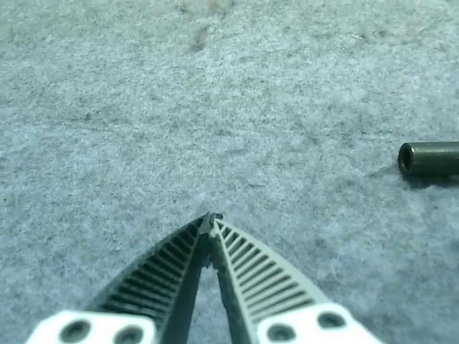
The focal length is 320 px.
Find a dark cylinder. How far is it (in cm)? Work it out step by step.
Position in the image: (419, 158)
Endpoints: (428, 142), (428, 175)
Size in the image = 175 - 142 = 33 px
Actual size: about 1.8 cm
Depth = focal length * actual size / size in the image = 320 * 1.8 / 33 = 17.5 cm
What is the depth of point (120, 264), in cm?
17.7
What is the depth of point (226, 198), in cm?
18.8
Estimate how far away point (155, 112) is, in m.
0.222
